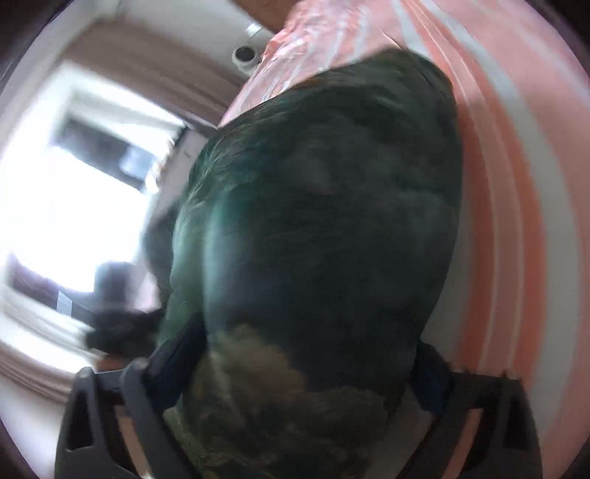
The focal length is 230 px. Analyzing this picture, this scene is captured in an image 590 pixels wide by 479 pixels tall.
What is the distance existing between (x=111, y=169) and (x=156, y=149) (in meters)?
0.67

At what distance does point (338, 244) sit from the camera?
7.8 centimetres

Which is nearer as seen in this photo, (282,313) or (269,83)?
(282,313)

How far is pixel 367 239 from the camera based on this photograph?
7.9 centimetres

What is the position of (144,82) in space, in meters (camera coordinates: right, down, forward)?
(-1.448, -1.659, 1.407)

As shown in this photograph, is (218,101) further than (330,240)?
Yes

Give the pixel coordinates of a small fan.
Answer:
[245,55]

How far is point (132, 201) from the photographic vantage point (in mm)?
2242

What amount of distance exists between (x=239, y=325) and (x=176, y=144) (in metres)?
2.37

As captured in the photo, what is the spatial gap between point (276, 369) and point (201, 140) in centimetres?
248.2

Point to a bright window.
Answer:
(74,184)

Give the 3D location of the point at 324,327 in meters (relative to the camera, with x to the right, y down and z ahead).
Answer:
(0.010, 0.025, 0.073)

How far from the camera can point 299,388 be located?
6.7cm

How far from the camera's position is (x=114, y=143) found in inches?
81.87

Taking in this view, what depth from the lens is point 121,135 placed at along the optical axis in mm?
2079

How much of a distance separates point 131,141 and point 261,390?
3.40 metres

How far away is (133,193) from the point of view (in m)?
2.27

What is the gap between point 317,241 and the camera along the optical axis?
0.08m

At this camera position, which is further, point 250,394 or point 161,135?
point 161,135
